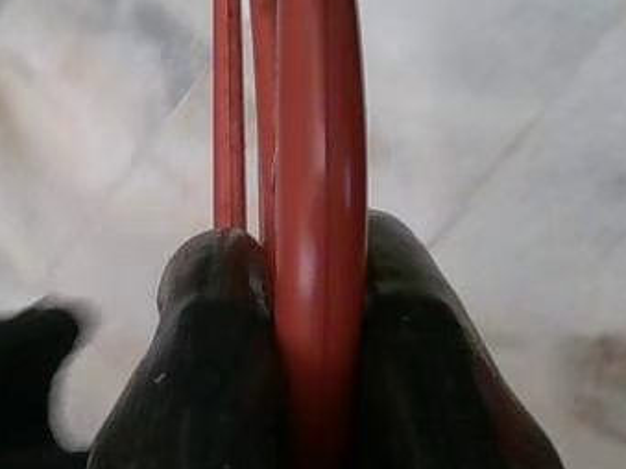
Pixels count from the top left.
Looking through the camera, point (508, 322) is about 72.4cm away.
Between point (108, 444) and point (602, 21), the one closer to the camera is point (108, 444).
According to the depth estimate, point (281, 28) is 7.0cm from the camera.
